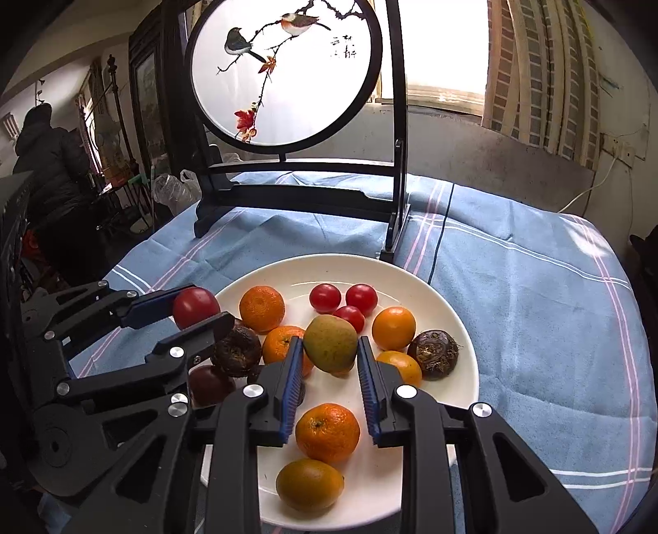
[request] Compare the depth of the surface at <301, 454> and the surface at <299, 146>; which is closer to the camera? Format: JSON
[reply] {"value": "surface at <301, 454>"}
[request] Find the distance between the surface at <277, 336> and the camera. (Unit: cm) Roughly is fine. Format: JSON
[reply] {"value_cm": 19}
[request] the depth at the surface at <289, 447> in cm? Roughly is fine. Format: JSON
[reply] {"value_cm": 16}
[request] distance camera the surface at <306, 414>
(Unit: cm) Roughly is fine. Format: JSON
[reply] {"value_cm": 15}
[request] distance camera the surface at <537, 239>
(Unit: cm) Roughly is fine. Format: JSON
[reply] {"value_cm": 32}
[request] Let me know the depth of the surface at <325, 240>. (Unit: cm) Roughly is fine. Format: JSON
[reply] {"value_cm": 36}
[request] How distant is the surface at <301, 454> from the surface at <277, 336> in cm? Roughly is fine. Format: JSON
[reply] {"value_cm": 10}
